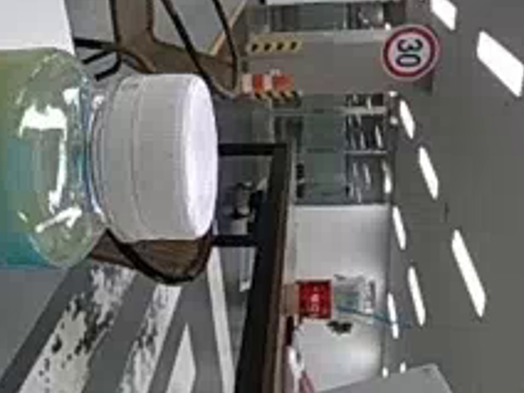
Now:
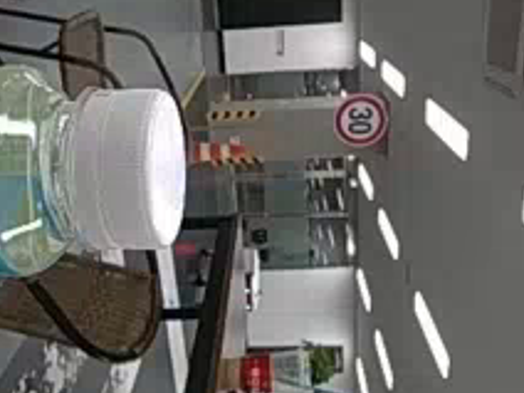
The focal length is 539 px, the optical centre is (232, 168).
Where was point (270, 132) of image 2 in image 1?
[311, 65]
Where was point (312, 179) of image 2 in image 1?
[350, 115]
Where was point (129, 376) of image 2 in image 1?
[170, 302]
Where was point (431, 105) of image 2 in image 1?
[484, 38]
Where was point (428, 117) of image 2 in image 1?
[481, 51]
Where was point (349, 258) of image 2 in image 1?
[386, 196]
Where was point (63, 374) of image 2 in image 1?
[109, 297]
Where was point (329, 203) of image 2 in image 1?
[367, 141]
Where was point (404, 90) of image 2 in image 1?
[454, 22]
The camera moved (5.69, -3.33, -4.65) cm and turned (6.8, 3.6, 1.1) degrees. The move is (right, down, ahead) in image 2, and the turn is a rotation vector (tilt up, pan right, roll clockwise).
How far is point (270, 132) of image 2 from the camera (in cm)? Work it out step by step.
In image 1: (311, 65)
Lens distortion: small
With the camera's turn undone = (311, 65) rotated by (-6.8, -3.6, -1.1) degrees = (274, 130)
Disparity in x = 274 - 270 = 4 px, too small to triangulate
Estimated depth ~ 751.8 cm
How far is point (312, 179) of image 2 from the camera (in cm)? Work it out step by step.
In image 1: (350, 115)
Lens distortion: small
With the camera's turn undone = (350, 115) rotated by (-6.8, -3.6, -1.1) degrees = (314, 178)
Disparity in x = 314 - 312 = 2 px, too small to triangulate
Estimated depth ~ 1083.9 cm
